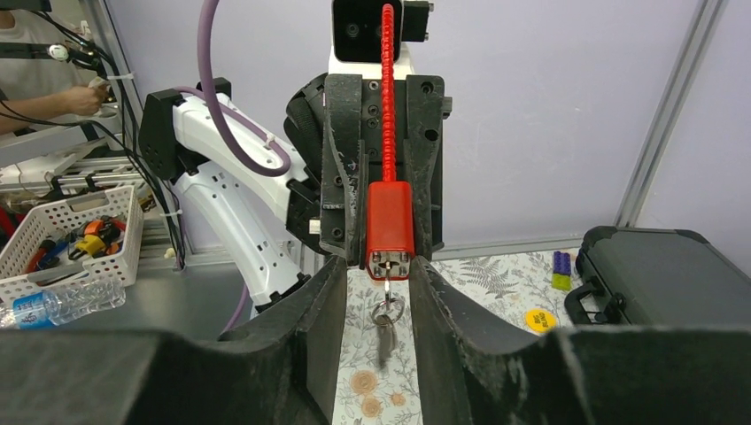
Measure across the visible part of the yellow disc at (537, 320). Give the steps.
True span: about 5.2 cm
Edge pixels: (526, 320), (556, 320)
Span in the image = 556 - 526 = 30 px
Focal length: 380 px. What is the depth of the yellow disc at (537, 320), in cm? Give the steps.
Depth = focal length * true span / span in the image = 380 * 5.2 / 30 = 65.9 cm
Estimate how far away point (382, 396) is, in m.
0.54
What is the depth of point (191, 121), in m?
0.41
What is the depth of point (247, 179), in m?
0.40
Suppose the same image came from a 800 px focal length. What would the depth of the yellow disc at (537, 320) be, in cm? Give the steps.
Depth = focal length * true span / span in the image = 800 * 5.2 / 30 = 138.7 cm
